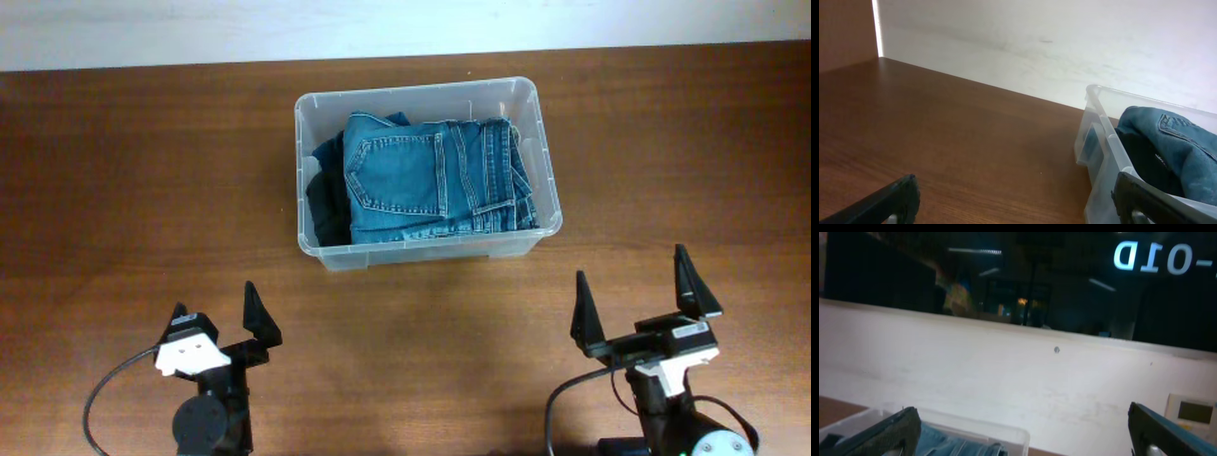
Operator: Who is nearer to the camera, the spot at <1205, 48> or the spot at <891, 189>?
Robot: the spot at <891, 189>
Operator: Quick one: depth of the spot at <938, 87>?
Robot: 56.6 centimeters
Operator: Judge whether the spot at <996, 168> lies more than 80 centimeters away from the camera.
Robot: no
